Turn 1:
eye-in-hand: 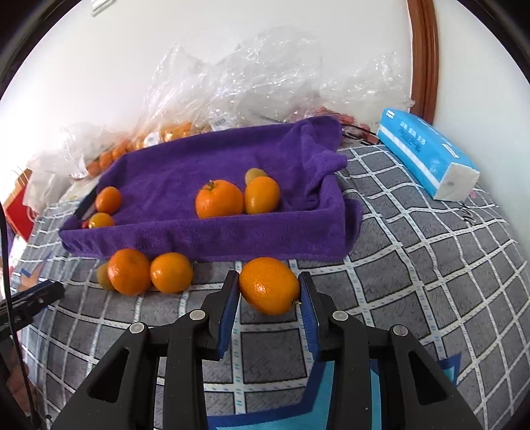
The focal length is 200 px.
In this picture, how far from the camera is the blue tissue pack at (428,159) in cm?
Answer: roughly 17.4 cm
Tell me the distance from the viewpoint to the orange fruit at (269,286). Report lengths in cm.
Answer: roughly 10.0 cm
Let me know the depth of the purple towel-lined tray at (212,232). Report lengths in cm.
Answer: roughly 14.3 cm
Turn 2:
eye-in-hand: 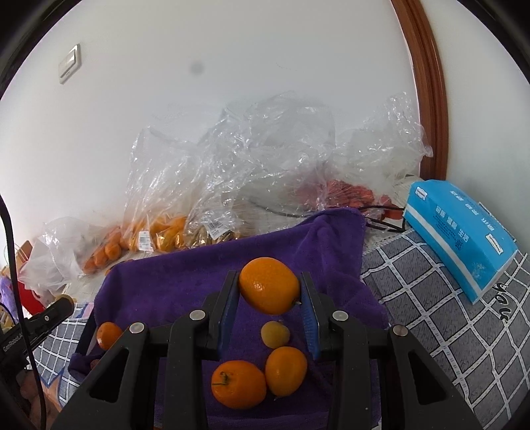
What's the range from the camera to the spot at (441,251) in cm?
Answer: roughly 16.5 cm
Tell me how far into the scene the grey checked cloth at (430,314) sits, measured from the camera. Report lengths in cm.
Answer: roughly 13.1 cm
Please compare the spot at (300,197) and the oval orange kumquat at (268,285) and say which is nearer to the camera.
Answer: the oval orange kumquat at (268,285)
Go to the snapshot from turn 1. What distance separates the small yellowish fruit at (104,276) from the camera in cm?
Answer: roughly 13.1 cm
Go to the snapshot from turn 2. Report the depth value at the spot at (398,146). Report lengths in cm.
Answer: roughly 27.2 cm
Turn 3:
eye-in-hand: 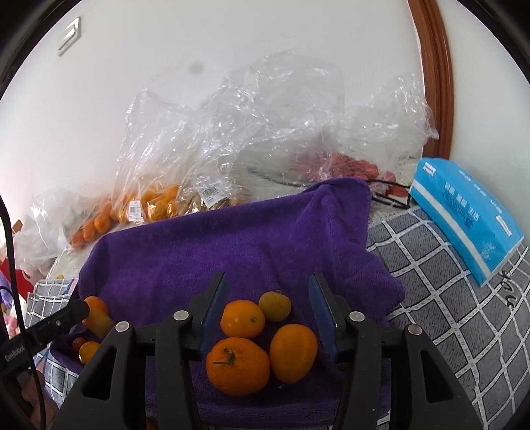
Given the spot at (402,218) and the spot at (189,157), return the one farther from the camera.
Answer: the spot at (189,157)
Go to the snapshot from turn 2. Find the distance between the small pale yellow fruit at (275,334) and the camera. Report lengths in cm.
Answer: roughly 15.2 cm
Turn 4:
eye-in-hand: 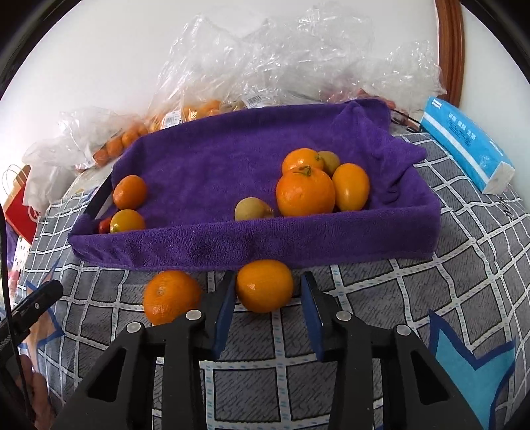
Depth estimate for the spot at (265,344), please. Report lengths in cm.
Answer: roughly 10.2 cm
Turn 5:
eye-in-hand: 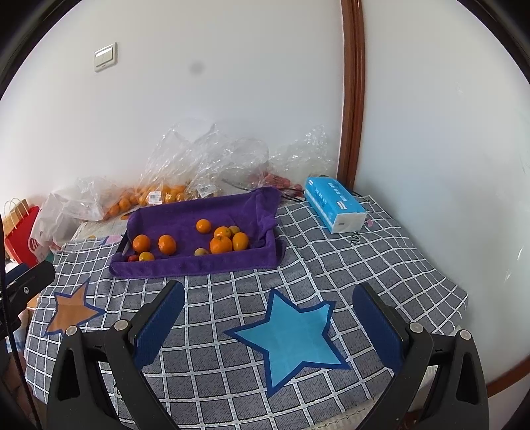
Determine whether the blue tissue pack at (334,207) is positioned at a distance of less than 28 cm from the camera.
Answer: no
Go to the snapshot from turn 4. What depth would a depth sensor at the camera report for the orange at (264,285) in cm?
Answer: roughly 10.2 cm
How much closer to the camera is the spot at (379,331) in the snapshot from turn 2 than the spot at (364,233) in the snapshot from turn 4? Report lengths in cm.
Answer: 4.3 cm
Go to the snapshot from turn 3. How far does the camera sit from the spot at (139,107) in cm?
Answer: roughly 21.7 cm
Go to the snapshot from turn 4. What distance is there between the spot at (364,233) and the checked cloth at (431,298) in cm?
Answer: roughly 7.0 cm
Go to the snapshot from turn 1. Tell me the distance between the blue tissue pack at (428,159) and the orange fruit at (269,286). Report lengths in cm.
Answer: roughly 22.4 cm
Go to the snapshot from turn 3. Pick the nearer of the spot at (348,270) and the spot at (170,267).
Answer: the spot at (348,270)
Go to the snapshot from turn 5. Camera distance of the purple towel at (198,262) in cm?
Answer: roughly 33.3 cm
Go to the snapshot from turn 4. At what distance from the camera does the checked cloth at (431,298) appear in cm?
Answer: roughly 9.8 cm
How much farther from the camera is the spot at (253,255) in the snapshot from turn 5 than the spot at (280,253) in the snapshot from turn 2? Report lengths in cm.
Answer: 10.2 cm
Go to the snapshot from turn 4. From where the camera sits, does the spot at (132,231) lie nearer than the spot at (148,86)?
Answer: yes
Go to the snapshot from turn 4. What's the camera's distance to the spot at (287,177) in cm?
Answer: roughly 13.5 cm
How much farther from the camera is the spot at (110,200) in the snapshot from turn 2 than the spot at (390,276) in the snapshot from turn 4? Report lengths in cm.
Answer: 26.7 cm
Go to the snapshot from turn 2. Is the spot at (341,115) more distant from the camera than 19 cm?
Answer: yes
